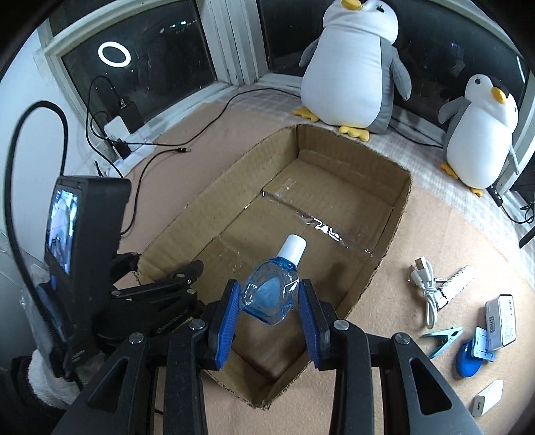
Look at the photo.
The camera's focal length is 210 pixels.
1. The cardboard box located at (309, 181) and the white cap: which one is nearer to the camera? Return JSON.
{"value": "white cap"}
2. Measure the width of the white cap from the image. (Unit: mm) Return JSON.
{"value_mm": 13}
